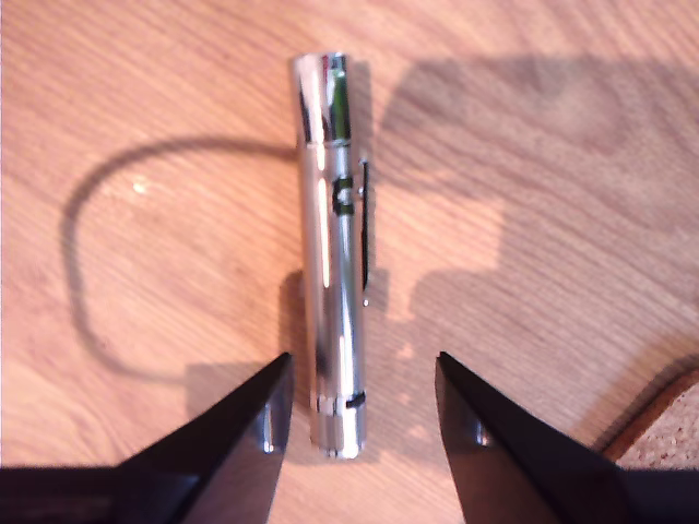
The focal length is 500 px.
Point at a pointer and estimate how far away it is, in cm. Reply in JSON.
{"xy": [333, 296], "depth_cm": 13.5}
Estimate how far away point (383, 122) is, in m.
0.14
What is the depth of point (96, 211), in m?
0.14
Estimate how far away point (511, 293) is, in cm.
15.3
